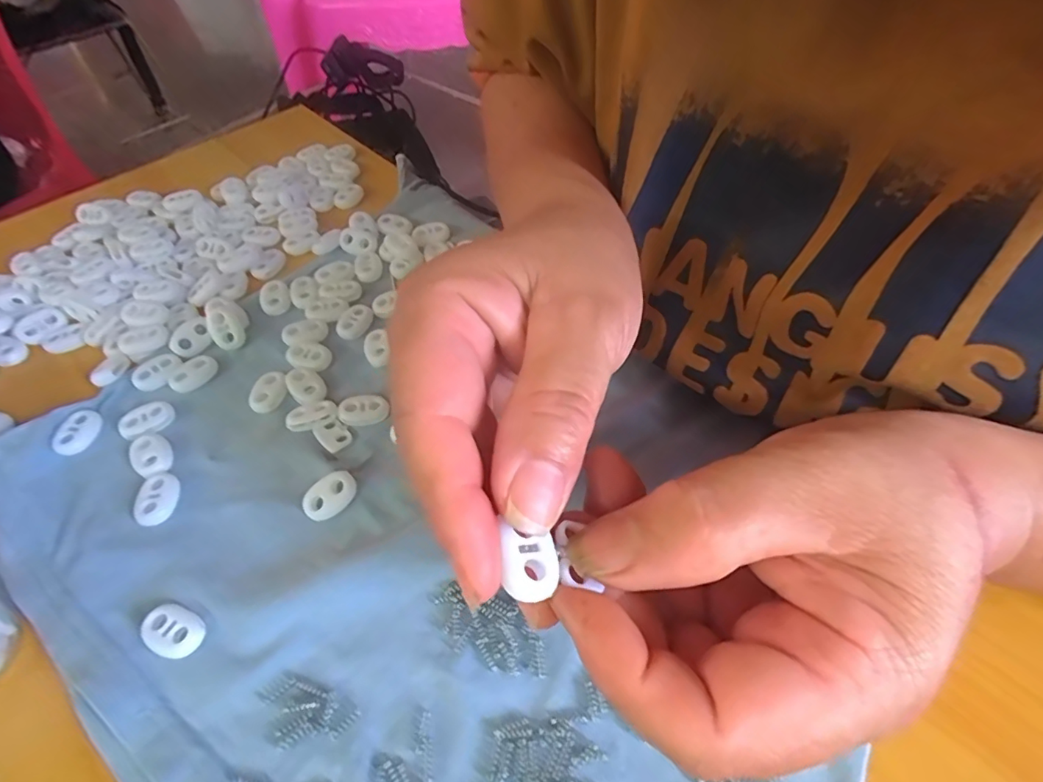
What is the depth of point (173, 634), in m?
0.183
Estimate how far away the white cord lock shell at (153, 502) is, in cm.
21.6
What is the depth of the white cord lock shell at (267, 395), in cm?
24.7
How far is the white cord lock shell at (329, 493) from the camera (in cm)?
21.2
